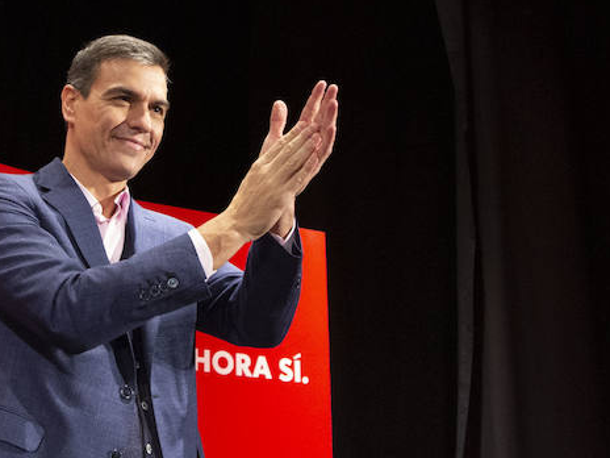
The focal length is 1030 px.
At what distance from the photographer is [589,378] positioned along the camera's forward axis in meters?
6.22

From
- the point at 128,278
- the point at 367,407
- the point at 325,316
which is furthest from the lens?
the point at 367,407

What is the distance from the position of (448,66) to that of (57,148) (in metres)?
2.99

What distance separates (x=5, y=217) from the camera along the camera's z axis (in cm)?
148

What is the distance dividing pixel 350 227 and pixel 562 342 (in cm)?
177

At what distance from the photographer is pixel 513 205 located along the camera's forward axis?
21.5 ft

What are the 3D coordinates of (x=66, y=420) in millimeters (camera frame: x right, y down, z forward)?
(-322, 261, 1369)

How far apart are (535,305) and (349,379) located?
1.52 m

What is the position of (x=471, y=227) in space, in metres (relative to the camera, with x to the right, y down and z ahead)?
(1.04, -0.01, 7.10)

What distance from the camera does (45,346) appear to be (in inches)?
56.2

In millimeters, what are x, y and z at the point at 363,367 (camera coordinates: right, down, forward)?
(386, 966, 7385)

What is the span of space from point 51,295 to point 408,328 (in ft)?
20.3

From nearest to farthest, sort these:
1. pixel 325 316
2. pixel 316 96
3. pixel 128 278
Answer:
pixel 128 278 → pixel 316 96 → pixel 325 316

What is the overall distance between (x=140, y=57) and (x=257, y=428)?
11.8 feet

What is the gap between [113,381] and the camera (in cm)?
146

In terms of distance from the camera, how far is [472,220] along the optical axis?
23.4 feet

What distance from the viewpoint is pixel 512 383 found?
6.43 metres

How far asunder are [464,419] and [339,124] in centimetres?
216

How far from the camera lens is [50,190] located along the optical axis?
1.65 m

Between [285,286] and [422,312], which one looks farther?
[422,312]

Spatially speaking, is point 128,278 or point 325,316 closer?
point 128,278

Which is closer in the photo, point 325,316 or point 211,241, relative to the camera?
point 211,241

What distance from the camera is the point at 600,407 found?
6.19 metres
